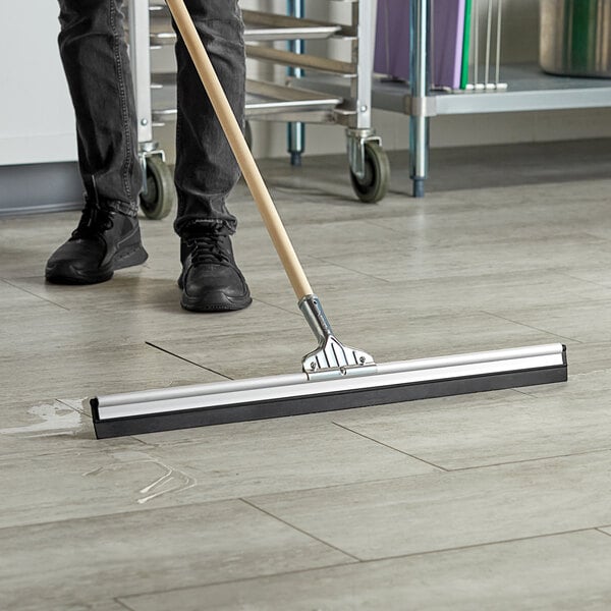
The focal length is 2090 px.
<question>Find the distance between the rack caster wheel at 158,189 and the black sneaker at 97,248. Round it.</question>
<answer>Just about 0.8 m.</answer>
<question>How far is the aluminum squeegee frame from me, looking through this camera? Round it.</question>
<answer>About 3.2 m.</answer>
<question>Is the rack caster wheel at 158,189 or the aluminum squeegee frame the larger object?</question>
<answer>Looks like the aluminum squeegee frame.</answer>
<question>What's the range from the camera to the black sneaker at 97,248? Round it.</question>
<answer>Somewhere near 4.1 m.</answer>
